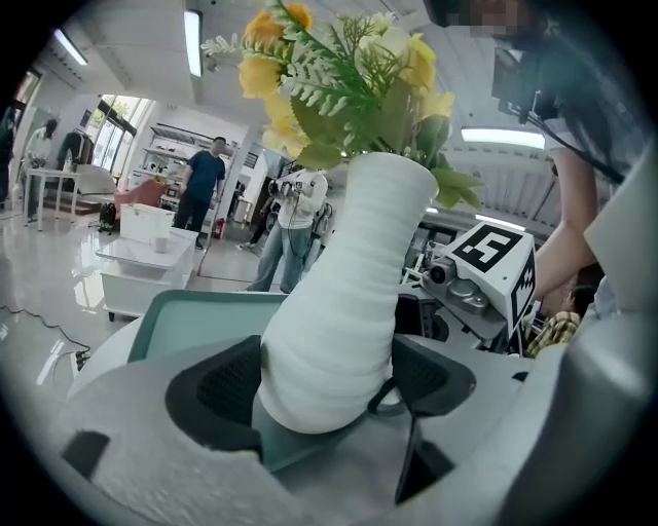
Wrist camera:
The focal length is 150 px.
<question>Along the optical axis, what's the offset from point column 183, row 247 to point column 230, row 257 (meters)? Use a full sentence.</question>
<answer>The depth offset of point column 230, row 257 relative to point column 183, row 247 is 1.4 m.</answer>
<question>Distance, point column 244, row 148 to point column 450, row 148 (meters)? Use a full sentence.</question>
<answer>The distance of point column 244, row 148 from point column 450, row 148 is about 3.9 m.</answer>
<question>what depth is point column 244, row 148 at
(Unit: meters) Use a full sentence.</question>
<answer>The range from the camera to point column 244, row 148 is 2.6 m.</answer>
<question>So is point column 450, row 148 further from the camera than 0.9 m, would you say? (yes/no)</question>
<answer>yes</answer>
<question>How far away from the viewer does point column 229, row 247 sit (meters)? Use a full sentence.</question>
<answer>The estimated depth of point column 229, row 247 from the camera is 2.6 m.</answer>
